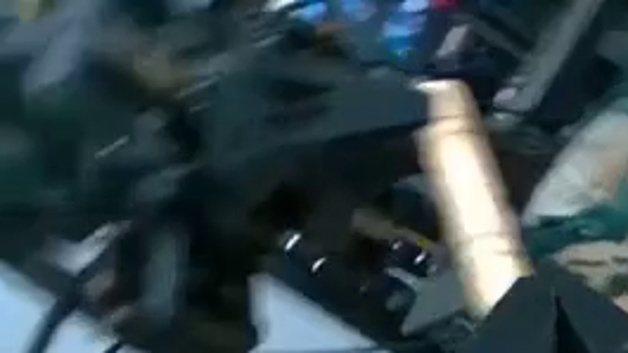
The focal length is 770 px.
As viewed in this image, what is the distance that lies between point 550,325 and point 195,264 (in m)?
0.240

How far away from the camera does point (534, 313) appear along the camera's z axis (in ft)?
0.283

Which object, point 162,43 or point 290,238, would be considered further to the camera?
point 290,238

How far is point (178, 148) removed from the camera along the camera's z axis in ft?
0.971

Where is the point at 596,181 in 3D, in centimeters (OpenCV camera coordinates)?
(21.8, 0.4, 56.7)

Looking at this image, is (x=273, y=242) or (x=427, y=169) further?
(x=273, y=242)

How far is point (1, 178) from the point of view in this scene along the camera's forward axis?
317 millimetres

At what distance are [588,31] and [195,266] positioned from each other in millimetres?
1162

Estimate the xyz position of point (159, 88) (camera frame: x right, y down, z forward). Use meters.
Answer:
(-0.052, -0.031, 0.286)

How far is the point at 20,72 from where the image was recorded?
342 millimetres

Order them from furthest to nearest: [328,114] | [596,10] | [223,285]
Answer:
[596,10] → [223,285] → [328,114]

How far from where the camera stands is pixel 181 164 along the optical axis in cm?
29.7

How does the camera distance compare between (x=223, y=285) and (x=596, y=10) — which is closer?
(x=223, y=285)

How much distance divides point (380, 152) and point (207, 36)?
0.257 feet

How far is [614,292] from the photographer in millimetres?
460

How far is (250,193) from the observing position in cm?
28.4

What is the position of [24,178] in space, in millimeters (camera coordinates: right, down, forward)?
(-107, 1, 322)

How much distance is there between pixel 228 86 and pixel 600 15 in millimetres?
1187

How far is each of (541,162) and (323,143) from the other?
44.3 cm

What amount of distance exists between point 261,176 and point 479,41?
65.92 inches

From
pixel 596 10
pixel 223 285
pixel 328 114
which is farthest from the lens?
pixel 596 10

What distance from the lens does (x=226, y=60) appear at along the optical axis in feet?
0.971

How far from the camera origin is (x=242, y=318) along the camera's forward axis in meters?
0.315
